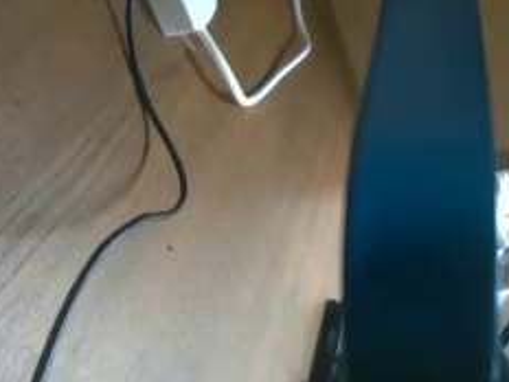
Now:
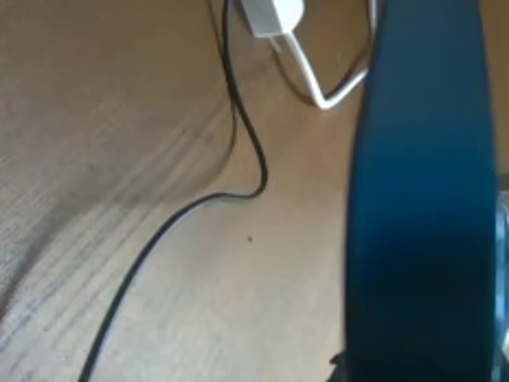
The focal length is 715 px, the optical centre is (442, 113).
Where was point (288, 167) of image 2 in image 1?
[209, 171]
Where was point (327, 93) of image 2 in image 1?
[249, 90]
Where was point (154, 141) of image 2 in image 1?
[53, 154]
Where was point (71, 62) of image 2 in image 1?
out of view
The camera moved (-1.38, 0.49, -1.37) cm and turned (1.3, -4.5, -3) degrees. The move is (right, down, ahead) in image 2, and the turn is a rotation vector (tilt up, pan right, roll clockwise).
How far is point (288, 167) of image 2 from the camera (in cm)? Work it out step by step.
In image 1: (209, 171)
Lens distortion: small
Without the rotation = (209, 171) rotated by (-1.3, 4.5, 3) degrees = (266, 175)
Shift in x = 266 - 288 = -22 px
Pixels from centre = 266 - 442 = -176 px
Depth = (focal length × move right - pixels from centre × move ahead) / shift = (715 × (-1.38) - (-176) × (-1.37)) / (-22) = (-986.7 - 241.12) / (-22) = -1227.82 / (-22) = 55.8 cm
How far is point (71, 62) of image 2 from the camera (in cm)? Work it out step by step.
In image 1: out of view, so can't triangulate
Depth ≈ 35.2 cm
